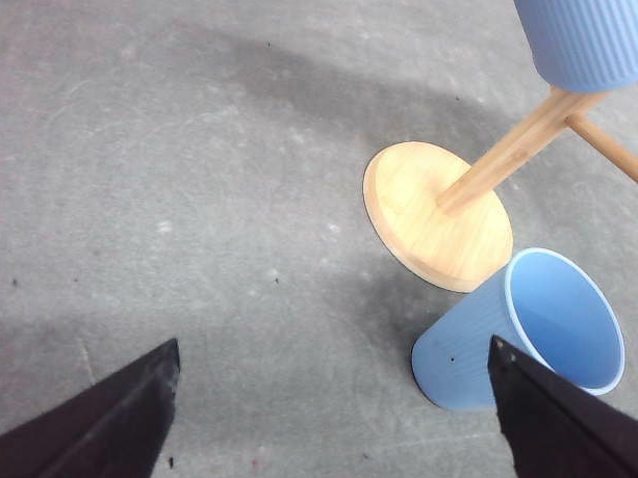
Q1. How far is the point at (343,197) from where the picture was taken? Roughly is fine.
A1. ~0.39 meters

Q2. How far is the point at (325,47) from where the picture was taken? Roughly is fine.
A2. ~0.48 meters

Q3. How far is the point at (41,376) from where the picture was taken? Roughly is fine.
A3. ~0.24 meters

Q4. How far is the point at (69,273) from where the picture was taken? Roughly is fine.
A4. ~0.27 meters

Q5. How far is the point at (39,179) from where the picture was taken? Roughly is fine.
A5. ~0.29 meters

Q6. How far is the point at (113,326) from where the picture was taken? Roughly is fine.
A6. ~0.26 meters

